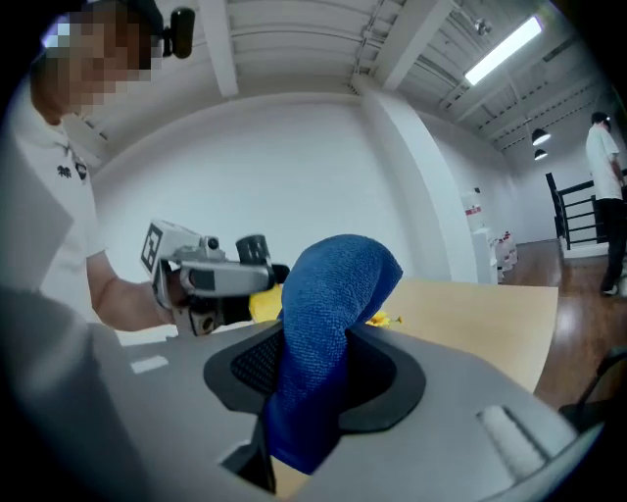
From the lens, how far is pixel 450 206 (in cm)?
100.1

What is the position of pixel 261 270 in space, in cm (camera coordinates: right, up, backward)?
(-4.6, -1.8, -12.0)

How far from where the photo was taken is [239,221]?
2.996ft

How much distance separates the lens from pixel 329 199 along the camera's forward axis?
1.053m

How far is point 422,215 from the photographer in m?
1.074

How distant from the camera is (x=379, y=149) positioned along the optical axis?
1.212 meters

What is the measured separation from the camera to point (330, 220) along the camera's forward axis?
1037 millimetres

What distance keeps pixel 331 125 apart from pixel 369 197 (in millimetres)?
788

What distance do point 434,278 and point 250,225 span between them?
1.538m

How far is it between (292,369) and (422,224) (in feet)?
4.634

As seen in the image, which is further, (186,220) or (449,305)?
(186,220)

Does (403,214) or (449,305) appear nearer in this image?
(449,305)

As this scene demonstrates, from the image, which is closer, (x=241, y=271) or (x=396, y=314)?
(x=241, y=271)

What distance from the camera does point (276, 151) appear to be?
3.320 feet

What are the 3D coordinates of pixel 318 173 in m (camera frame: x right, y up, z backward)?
(0.028, 0.582, -1.059)

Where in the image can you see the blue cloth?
[333, 295]

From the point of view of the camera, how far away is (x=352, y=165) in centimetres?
112.7

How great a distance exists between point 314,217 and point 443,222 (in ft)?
3.384
